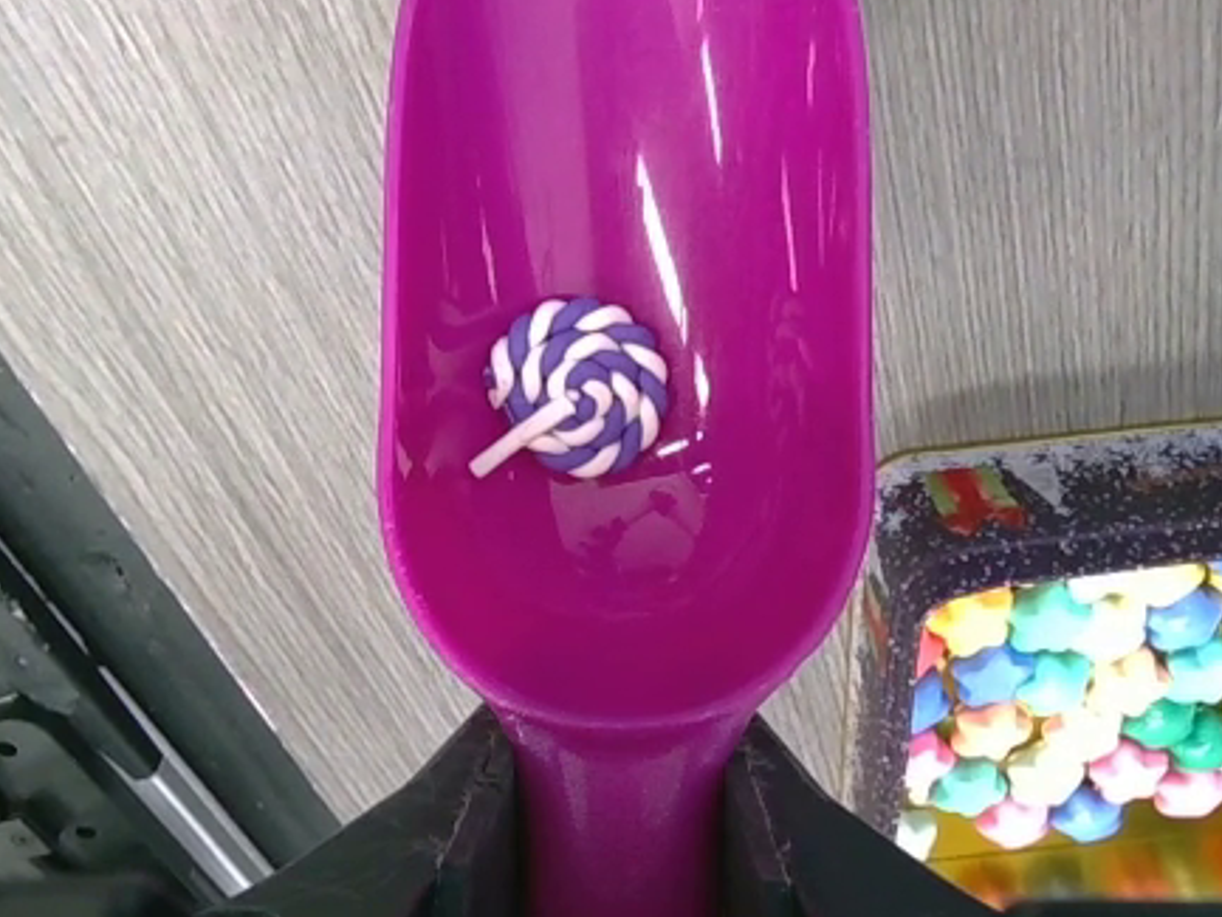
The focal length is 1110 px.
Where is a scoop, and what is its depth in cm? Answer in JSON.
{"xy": [633, 94], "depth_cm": 13.2}
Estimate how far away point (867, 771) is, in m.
0.31
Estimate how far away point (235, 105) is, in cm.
22.2
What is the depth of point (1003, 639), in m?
0.30
